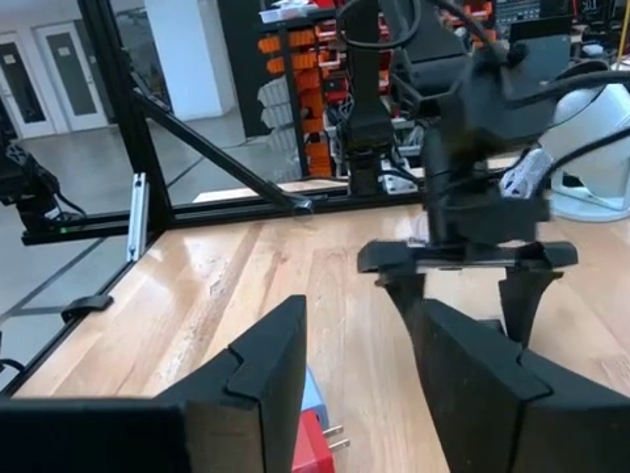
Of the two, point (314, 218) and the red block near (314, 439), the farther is point (314, 218).
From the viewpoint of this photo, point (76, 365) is 43.5 centimeters away.
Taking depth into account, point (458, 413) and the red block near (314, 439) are 23.4 centimeters apart.
